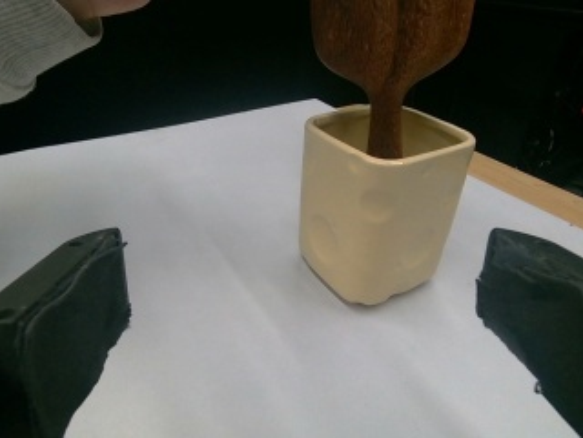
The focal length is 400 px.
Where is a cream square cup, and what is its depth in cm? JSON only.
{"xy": [378, 207], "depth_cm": 21.6}
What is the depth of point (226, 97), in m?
0.889
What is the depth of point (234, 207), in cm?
37.3
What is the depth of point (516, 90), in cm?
133.5
